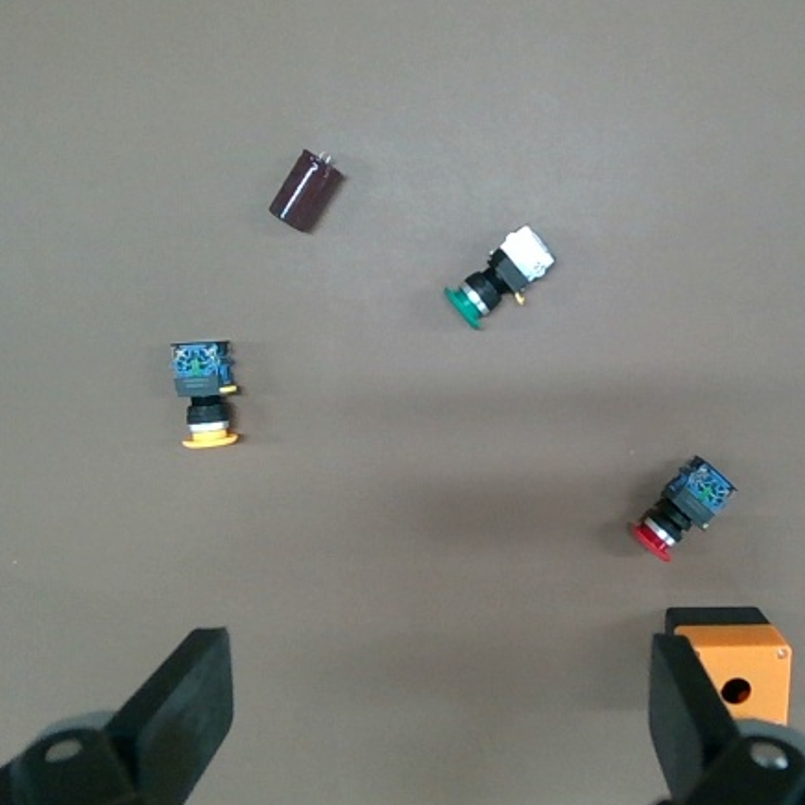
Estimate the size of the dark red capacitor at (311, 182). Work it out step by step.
Actual span: about 5.3 cm
Endpoints: (288, 222), (327, 157)
Apparent span = sqrt((327 - 288)^2 + (222 - 157)^2) = 76 px
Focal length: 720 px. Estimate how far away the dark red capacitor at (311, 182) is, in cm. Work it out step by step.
Depth = focal length * actual span / apparent span = 720 * 5.3 / 76 = 50.2 cm
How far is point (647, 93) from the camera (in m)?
0.512
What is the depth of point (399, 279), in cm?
53.4
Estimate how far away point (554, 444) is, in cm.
55.3
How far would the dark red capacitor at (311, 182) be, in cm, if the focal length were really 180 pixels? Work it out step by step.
Depth = focal length * actual span / apparent span = 180 * 5.3 / 76 = 12.6 cm
